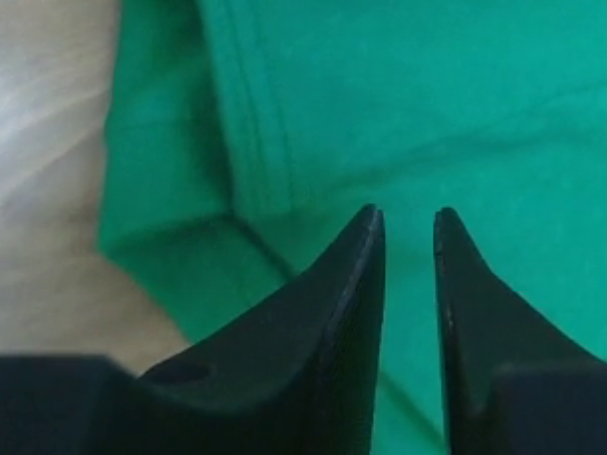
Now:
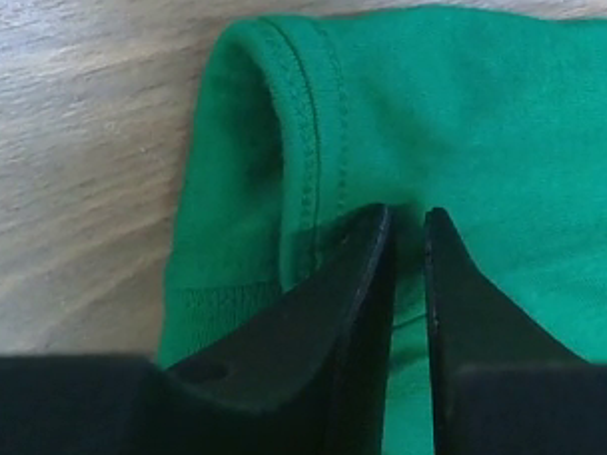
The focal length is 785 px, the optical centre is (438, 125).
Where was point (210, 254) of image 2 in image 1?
[144, 113]
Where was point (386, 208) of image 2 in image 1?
moved
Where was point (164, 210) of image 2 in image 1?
[103, 84]
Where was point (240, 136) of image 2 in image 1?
[164, 13]
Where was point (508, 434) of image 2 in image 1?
on the gripper
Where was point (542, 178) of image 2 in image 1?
[427, 50]
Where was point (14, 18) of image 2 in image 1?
out of view
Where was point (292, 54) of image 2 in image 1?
out of view
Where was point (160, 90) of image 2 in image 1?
out of view
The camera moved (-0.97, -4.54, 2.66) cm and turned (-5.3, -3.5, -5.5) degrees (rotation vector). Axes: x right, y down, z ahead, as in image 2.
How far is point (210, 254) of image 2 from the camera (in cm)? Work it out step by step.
Match in image 1: (144, 113)
Lens distortion: small
Without the rotation = (144, 113) rotated by (5.3, 3.5, 5.5) degrees = (201, 16)
Disparity in y = 16 - 254 = -238 px
Pixels from centre = 16 - 125 = -109 px
Depth = (focal length * move down - pixels from centre * move ahead) / disparity = (785 * (-4.54) - (-109) * 2.66) / (-238) = (-3563.9 - (-289.94)) / (-238) = -3273.96 / (-238) = 13.8 cm
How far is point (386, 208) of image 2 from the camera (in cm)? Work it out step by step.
Match in image 1: it moved, so can't triangulate
Depth ~ 14.1 cm
